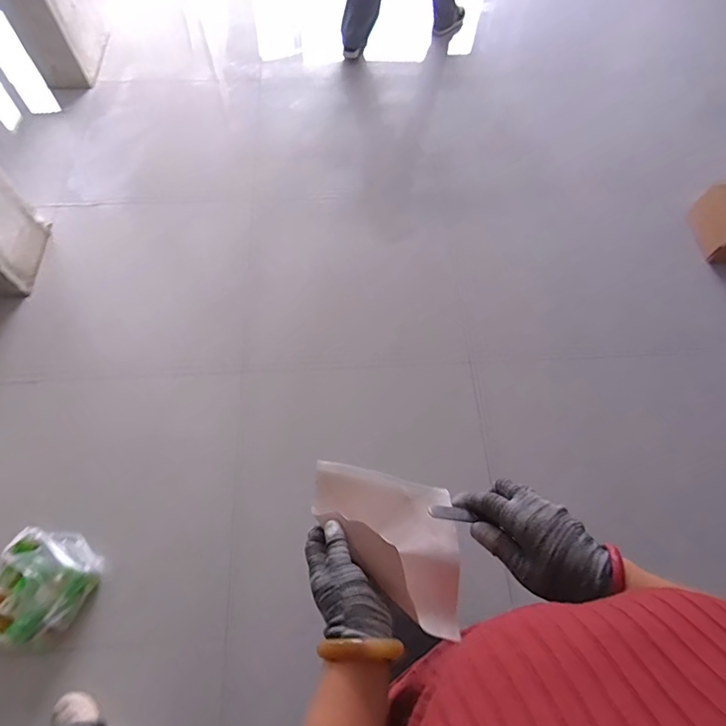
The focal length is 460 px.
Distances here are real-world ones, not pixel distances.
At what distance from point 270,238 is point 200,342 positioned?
0.52 metres

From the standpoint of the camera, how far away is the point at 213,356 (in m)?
1.94

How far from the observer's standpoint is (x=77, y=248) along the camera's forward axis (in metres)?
1.65

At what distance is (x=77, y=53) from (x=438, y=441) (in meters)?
2.21

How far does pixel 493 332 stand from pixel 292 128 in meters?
1.24

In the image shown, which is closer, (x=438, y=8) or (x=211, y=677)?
(x=211, y=677)

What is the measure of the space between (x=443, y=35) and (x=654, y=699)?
2.54 m

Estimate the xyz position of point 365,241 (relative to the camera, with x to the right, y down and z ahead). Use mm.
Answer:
(12, -534, 2044)

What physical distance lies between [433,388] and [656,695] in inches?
69.68

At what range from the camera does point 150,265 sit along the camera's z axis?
177.8 centimetres

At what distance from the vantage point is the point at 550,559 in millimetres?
387

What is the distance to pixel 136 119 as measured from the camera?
1.89m

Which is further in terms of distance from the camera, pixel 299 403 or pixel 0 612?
pixel 299 403

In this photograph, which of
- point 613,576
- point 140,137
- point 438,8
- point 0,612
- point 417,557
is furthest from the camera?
point 438,8

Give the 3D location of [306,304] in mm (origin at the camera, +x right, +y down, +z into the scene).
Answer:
(-248, -259, 2037)

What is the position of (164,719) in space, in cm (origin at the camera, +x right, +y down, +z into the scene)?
(-50.4, 90.2, 117.5)

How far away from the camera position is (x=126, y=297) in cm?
174.2

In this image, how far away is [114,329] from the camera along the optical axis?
1.72m

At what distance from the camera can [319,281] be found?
2.02m

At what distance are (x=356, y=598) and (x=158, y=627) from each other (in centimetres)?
117.6

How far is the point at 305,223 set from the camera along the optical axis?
6.420 feet

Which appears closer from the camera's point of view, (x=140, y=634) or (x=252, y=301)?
(x=140, y=634)

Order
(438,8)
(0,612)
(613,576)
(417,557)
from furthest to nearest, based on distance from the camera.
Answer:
(438,8) > (0,612) > (417,557) > (613,576)
